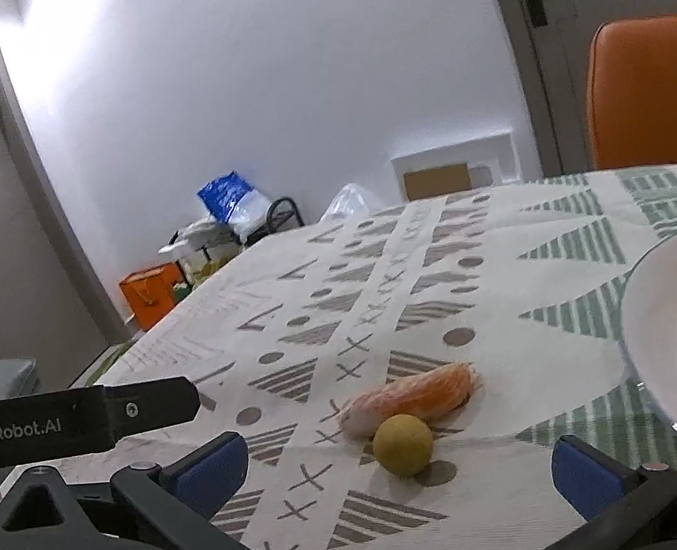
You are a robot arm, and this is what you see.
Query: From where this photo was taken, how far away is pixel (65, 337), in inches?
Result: around 95.0 in
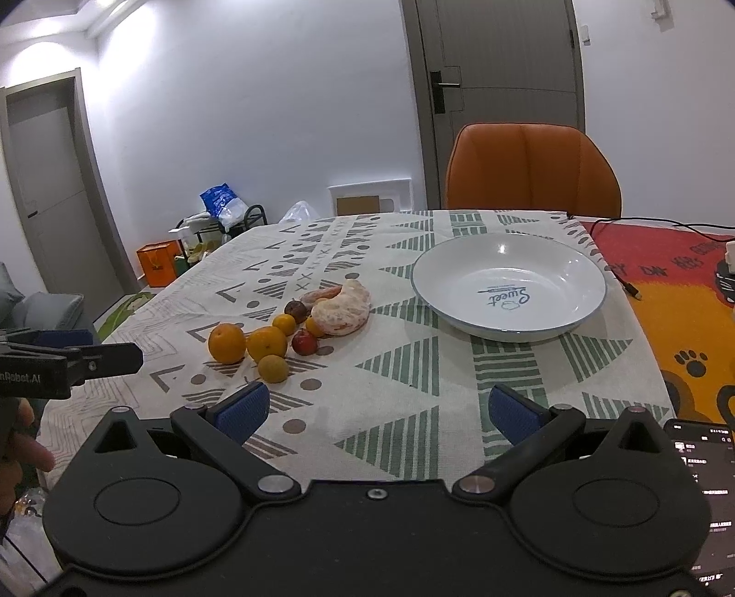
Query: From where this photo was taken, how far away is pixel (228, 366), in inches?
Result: around 12.5 in
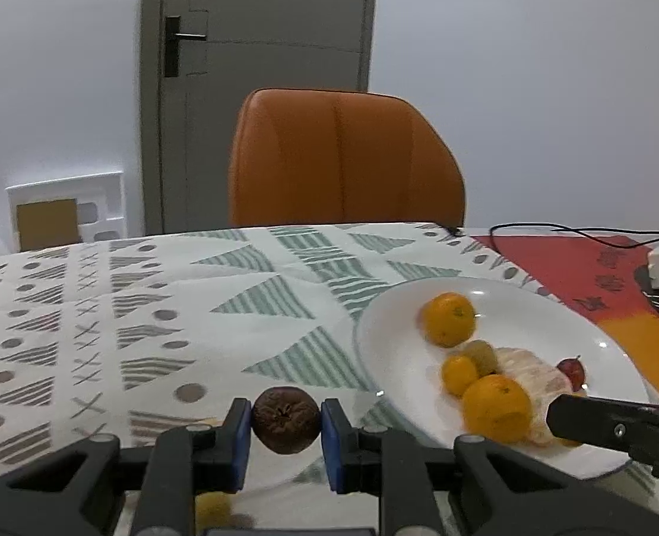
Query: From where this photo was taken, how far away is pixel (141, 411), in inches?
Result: around 8.7 in
